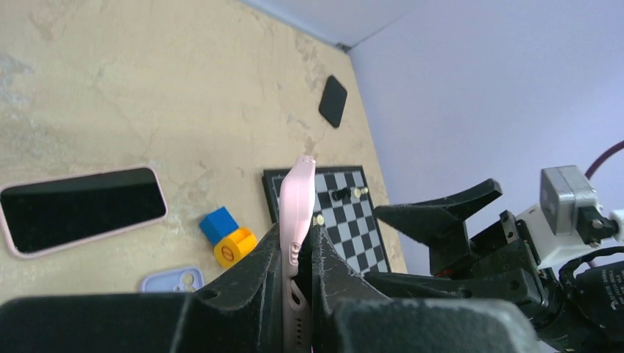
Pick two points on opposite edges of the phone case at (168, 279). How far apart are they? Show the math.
Physical span ~ 7.3 cm
Edge pixels: (142, 280), (203, 279)
Span in the image = sqrt((203 - 142)**2 + (280 - 279)**2) = 61 px
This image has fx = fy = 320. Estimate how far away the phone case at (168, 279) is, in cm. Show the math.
Distance from the camera = focal length * physical span / span in the image = 320 * 7.3 / 61 = 38.3 cm
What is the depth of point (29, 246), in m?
0.299
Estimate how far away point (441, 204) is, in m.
0.312
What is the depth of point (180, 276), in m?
0.401
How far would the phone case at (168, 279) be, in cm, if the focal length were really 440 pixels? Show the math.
Distance from the camera = focal length * physical span / span in the image = 440 * 7.3 / 61 = 52.7 cm
